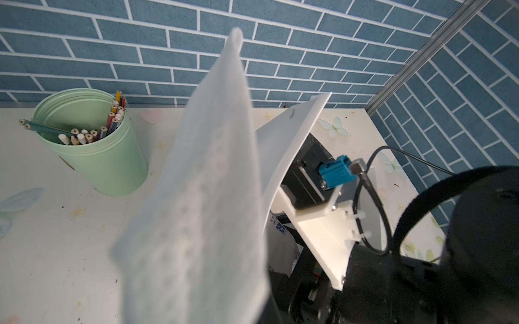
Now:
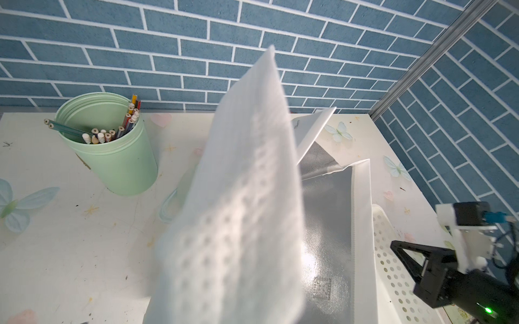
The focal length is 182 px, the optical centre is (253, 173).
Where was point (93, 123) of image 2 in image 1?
[74, 121]
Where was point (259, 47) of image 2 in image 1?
[253, 39]
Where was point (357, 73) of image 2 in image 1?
[354, 66]
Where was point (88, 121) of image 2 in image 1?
[69, 119]
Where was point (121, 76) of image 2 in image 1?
[107, 69]
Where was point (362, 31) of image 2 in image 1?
[360, 23]
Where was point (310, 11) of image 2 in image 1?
[305, 2]
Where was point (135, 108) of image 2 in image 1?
[119, 106]
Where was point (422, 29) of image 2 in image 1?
[421, 21]
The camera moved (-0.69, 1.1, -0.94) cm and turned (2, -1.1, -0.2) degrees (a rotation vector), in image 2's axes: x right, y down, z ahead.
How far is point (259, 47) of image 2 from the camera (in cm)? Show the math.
Same point in image 1: (253, 39)
Lens distortion: small, but non-square pixels can throw off triangulation
Depth by eye ≈ 45.0 cm
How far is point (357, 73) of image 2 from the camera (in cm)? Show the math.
Same point in image 1: (354, 66)
Lens distortion: small, but non-square pixels can throw off triangulation
Depth by eye ≈ 60.4 cm
